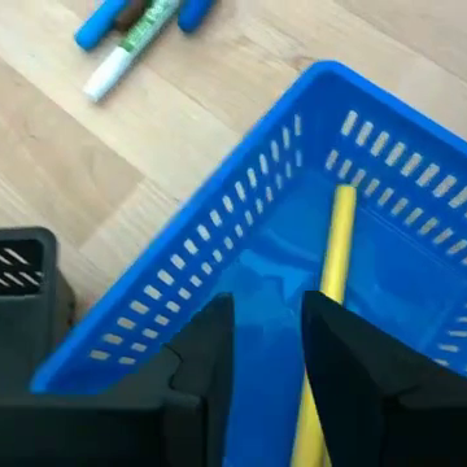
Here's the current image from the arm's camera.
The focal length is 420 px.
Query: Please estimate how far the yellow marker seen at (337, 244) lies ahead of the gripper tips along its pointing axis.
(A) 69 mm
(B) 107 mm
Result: (A)
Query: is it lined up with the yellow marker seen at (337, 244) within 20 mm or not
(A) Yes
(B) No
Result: (B)
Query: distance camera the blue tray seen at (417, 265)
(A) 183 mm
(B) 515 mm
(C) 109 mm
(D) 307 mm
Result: (A)
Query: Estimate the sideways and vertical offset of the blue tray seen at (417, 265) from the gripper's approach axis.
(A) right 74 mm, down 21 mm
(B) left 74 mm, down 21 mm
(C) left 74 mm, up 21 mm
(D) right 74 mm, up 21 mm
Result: (A)
